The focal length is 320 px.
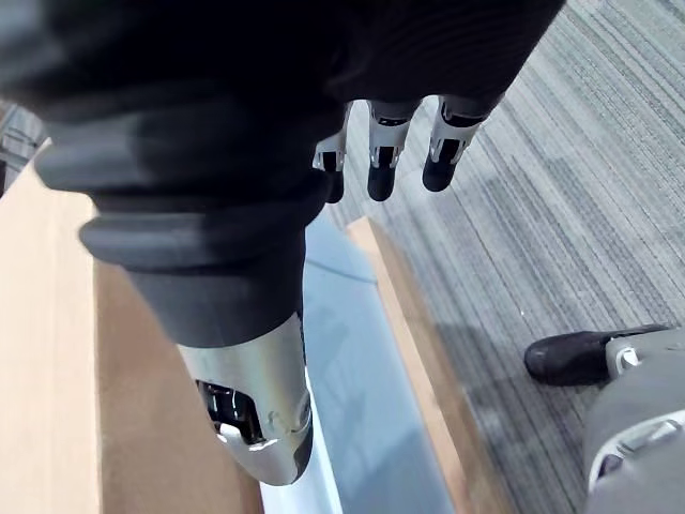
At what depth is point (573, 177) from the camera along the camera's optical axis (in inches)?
21.75

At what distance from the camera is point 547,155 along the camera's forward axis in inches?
22.81

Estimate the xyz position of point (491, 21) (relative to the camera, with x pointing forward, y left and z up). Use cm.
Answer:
(6.3, -3.0, 4.8)

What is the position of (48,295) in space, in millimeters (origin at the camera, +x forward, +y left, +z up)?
(144, 127, -12)

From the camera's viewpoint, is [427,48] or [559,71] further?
[559,71]

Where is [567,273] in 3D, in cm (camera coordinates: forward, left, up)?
(52.5, -37.6, -0.8)

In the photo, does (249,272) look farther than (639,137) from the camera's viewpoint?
No

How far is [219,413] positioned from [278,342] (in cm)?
2.1

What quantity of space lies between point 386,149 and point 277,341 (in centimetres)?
12.6

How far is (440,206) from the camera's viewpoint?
2.125 ft

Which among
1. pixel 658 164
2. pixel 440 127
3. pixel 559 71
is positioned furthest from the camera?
pixel 559 71

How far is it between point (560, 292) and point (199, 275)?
60.9 centimetres

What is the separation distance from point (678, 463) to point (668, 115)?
2.015 ft

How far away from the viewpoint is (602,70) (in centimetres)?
57.2

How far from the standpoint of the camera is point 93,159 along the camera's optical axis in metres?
0.048

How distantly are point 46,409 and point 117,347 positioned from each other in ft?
0.118

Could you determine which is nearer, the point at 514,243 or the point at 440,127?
the point at 440,127

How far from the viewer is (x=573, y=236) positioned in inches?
21.01

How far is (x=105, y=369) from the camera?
125mm

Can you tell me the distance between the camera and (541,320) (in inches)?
20.75

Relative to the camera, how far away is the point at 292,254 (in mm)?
64

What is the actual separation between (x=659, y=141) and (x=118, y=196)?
2.429ft

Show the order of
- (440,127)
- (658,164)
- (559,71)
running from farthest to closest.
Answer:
(559,71)
(658,164)
(440,127)
